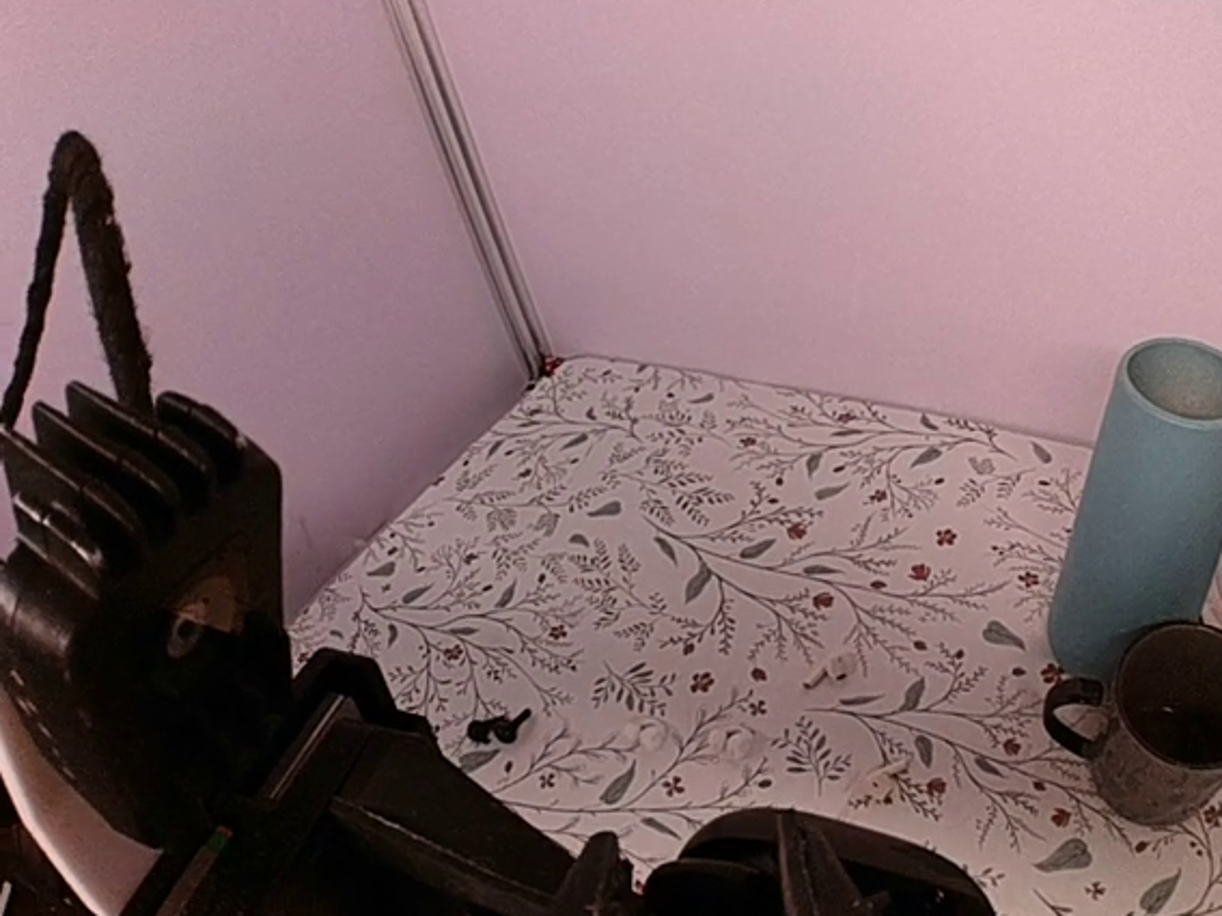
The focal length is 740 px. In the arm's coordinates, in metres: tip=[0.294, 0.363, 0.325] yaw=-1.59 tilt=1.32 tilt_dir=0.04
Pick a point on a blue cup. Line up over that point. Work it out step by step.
Blue cup: pixel (1167, 466)
Where the gripper would land: (709, 869)
Gap right in the picture ≈ 0.192 m
Gap up in the picture ≈ 0.184 m
Picture right, in the arm's axes = (cos(yaw), sin(yaw)) = (cos(-1.59), sin(-1.59)) = (-0.019, -1.000)
Picture up, in the arm's axes = (-sin(yaw), cos(yaw)) = (1.000, -0.019)
Move = gap right × picture right + gap up × picture up = 0.192 × (-0.019, -1.000) + 0.184 × (1.000, -0.019) = (0.180, -0.195) m
Target = tip + move = (0.294, 0.363) + (0.180, -0.195) = (0.474, 0.168) m
Length of the move = √(0.180² + (-0.195)²) = 0.265 m
Lined up before the move (within 0.02 m)? 0.265 ≥ 0.02, so no
